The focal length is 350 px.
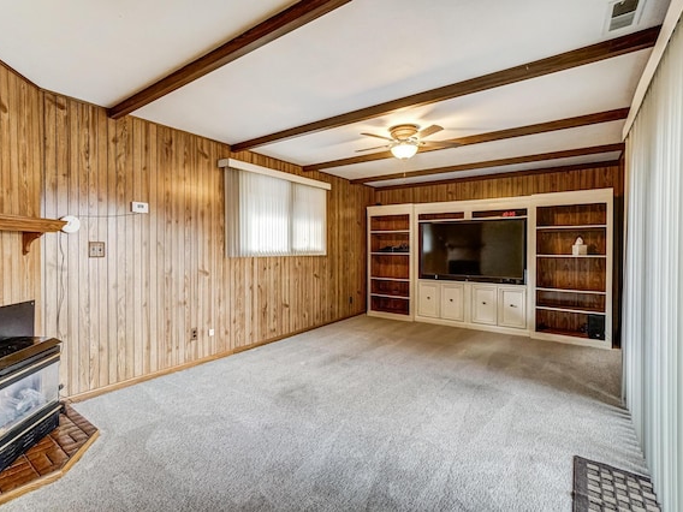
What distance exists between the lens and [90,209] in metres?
3.17

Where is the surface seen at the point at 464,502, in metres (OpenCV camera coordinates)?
(0.67, 1.35, 1.93)

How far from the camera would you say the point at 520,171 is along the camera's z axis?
5855mm

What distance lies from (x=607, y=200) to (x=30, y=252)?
6.62 meters

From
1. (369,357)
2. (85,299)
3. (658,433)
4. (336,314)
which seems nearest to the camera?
(658,433)

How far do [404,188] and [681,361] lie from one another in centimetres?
591

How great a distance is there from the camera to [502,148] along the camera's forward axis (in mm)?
4609

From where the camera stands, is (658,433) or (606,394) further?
(606,394)

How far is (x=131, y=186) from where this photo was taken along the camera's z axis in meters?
3.47

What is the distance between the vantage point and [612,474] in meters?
2.21

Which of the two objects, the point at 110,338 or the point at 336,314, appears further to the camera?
the point at 336,314

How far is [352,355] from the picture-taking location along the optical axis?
447 cm

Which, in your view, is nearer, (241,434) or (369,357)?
(241,434)

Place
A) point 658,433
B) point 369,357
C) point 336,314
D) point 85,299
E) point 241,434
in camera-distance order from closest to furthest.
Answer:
point 658,433 → point 241,434 → point 85,299 → point 369,357 → point 336,314

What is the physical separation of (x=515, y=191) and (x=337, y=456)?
5331 mm

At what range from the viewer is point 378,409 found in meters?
3.01

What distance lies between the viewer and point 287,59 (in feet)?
8.02

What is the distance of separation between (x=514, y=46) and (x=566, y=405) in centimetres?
293

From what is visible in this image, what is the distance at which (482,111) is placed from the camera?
3369 millimetres

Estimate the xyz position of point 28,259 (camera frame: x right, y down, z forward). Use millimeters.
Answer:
(-2499, 25, 2694)

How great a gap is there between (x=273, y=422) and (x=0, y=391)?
1746 millimetres

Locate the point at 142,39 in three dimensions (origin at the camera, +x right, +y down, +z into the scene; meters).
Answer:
(-1.27, -1.38, 2.17)

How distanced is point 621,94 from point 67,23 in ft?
13.5
